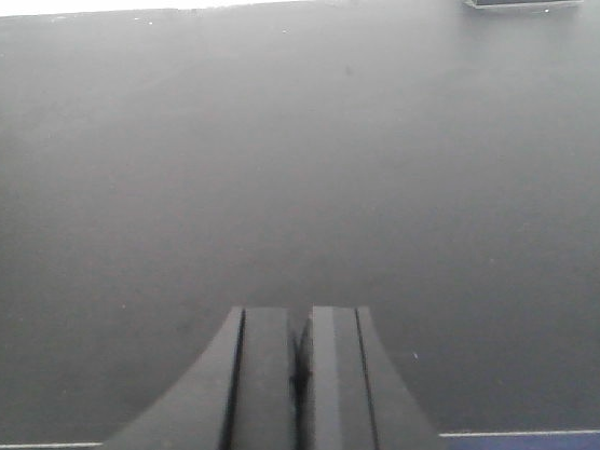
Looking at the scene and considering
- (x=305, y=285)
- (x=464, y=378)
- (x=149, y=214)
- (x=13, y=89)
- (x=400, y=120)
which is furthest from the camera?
(x=13, y=89)

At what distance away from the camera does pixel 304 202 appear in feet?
1.285

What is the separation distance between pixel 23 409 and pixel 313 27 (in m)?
0.616

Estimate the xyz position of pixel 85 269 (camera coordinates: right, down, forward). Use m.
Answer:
(-0.138, 0.028, 0.346)

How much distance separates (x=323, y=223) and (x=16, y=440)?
0.214m

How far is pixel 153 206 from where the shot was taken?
15.74 inches

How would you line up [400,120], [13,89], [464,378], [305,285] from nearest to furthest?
1. [464,378]
2. [305,285]
3. [400,120]
4. [13,89]

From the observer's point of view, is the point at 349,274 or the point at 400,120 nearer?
the point at 349,274

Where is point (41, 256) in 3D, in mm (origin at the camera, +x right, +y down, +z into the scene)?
(-172, 21, 359)

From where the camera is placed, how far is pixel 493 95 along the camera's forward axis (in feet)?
1.672

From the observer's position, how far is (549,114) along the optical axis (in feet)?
1.542

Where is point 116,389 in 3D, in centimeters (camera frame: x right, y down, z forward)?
(-9.3, 8.3, 27.4)

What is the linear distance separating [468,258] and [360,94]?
0.261 m

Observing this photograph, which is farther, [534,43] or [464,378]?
[534,43]

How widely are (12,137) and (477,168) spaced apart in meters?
0.420

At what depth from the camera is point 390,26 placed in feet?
2.344

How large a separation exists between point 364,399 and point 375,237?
0.878ft

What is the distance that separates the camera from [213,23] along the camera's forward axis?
790mm

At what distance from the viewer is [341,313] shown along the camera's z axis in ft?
0.370

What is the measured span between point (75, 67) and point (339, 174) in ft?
1.370

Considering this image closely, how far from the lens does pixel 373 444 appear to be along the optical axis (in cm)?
7.7

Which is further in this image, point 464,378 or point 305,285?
point 305,285

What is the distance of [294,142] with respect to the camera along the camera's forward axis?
1.528 feet
